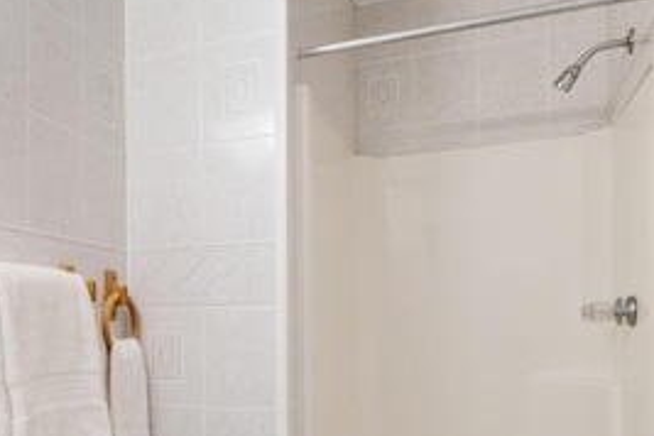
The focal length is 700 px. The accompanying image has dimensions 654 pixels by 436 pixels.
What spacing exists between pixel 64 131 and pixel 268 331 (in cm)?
63

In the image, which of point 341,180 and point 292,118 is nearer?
point 292,118

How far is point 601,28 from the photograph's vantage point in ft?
7.91

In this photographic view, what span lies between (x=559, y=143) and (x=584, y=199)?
0.63 ft

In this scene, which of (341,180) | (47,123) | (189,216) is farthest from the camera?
(341,180)

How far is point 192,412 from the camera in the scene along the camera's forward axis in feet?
5.14

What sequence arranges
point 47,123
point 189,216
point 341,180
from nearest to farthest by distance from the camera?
1. point 47,123
2. point 189,216
3. point 341,180

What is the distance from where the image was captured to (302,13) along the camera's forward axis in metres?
1.84

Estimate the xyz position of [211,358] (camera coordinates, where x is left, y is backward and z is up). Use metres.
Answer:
(0.27, -1.58, -0.33)

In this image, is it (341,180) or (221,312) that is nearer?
(221,312)

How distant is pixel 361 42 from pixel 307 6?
203 millimetres

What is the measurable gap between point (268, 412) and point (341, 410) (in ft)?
1.75

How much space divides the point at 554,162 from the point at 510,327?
52 cm

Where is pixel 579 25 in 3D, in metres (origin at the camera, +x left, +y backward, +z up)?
(-0.73, -2.44, 0.56)

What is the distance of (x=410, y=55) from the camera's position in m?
2.54

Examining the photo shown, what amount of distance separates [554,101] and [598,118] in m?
0.14

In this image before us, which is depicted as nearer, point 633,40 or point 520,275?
point 633,40

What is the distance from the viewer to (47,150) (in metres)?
1.38

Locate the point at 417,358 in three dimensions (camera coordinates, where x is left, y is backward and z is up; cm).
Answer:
(-29, -239, -48)

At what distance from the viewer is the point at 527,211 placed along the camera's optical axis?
7.77ft

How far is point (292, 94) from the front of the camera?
5.62ft

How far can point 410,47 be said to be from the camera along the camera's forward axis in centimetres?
255

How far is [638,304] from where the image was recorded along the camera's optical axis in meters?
1.80
